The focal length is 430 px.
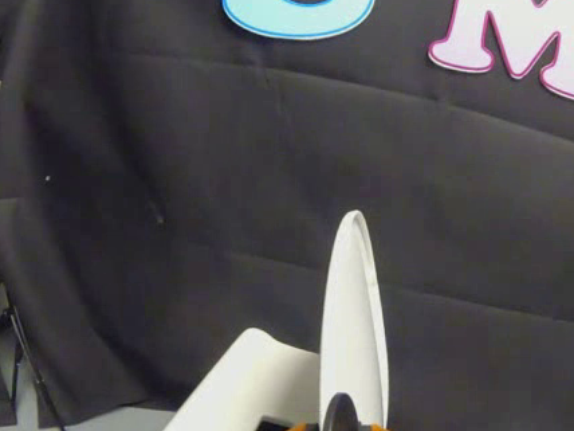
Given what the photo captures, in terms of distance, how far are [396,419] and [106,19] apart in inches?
50.92

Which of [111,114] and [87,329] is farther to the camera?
[87,329]

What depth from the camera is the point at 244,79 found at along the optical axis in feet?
2.589

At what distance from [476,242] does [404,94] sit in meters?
0.354

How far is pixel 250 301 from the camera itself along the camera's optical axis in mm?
934

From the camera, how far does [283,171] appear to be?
82.7 centimetres

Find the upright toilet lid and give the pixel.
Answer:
(353, 322)

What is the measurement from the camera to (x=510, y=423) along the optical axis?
900 millimetres

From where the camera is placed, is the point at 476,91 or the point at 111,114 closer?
the point at 476,91

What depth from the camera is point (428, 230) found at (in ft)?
2.620

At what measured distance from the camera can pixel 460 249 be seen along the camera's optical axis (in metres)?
0.794

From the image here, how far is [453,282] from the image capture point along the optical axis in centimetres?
81.8

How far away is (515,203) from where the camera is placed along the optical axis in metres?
0.744

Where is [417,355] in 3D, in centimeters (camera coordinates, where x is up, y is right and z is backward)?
(-35.7, 28.4, -88.4)

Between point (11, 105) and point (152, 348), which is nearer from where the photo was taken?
point (11, 105)

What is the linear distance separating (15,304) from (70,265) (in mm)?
239

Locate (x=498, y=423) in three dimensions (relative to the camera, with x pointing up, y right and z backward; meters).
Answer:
(-0.628, 0.535, -0.906)

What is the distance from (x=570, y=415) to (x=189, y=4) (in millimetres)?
1473
